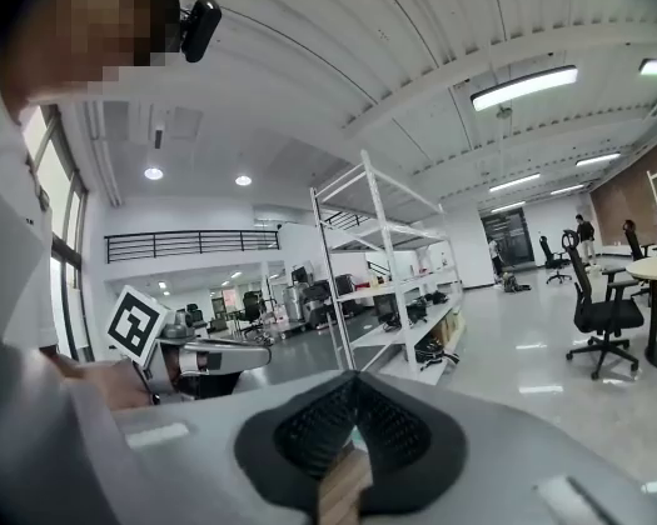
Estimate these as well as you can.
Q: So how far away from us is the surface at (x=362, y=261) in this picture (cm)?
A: Approximately 489 centimeters.
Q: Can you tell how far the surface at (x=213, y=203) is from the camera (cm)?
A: About 627 centimeters from the camera.
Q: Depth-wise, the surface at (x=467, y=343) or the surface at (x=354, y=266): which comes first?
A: The surface at (x=467, y=343) is nearer.
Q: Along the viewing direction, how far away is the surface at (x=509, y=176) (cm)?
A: The depth is 321 centimeters.
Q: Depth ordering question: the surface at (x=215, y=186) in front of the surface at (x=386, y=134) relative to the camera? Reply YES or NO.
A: NO
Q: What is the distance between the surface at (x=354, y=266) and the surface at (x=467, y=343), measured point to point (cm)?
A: Around 335 centimeters, point to point.
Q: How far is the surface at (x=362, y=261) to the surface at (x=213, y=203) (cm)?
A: approx 558 centimeters
